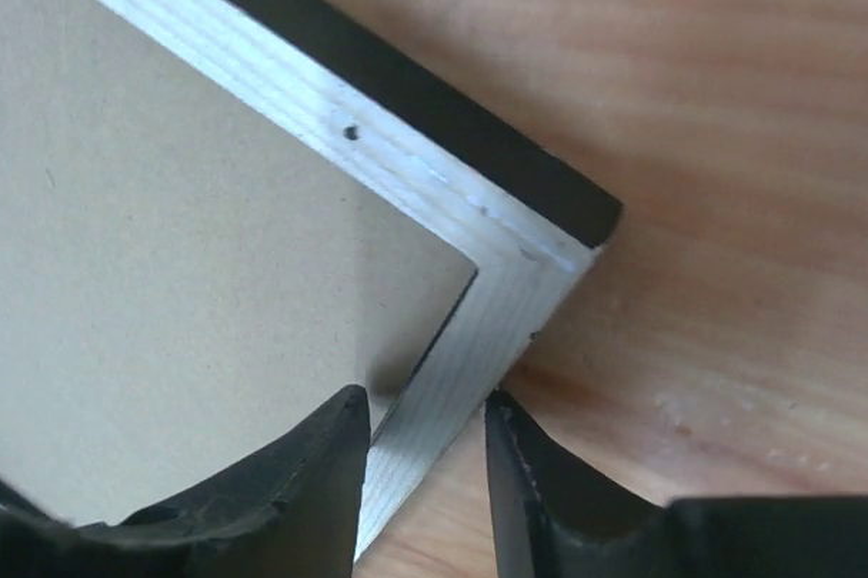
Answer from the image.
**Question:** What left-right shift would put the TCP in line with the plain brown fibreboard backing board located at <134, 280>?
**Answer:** 0.088 metres to the left or so.

